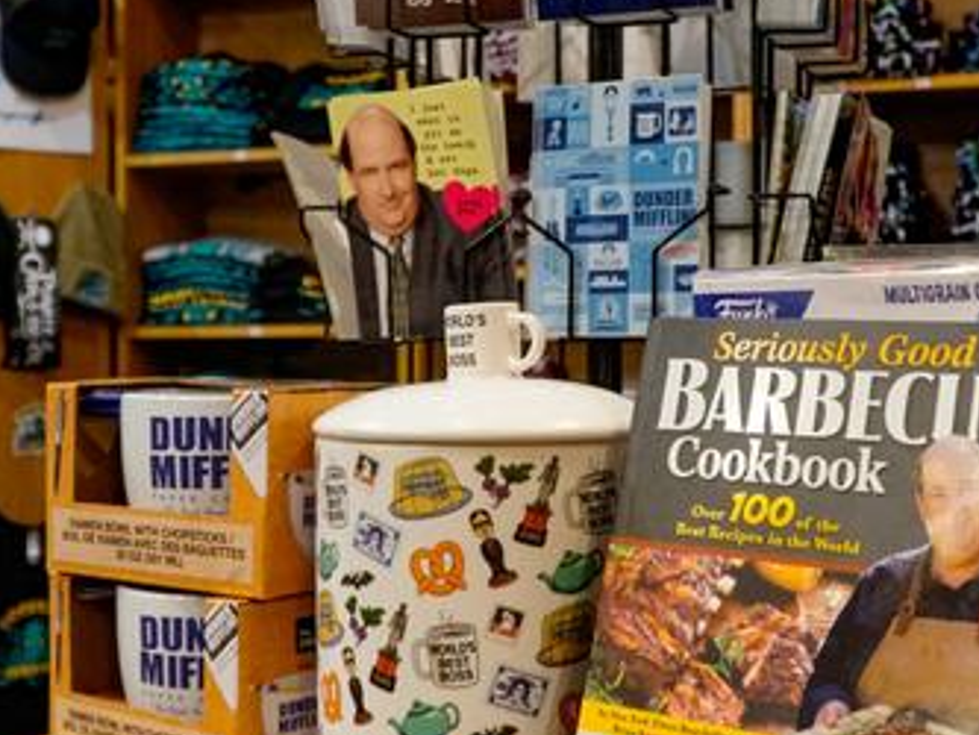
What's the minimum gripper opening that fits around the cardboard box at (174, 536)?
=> Approximately 0.13 metres.
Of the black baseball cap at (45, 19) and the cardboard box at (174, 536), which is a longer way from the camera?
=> The black baseball cap.
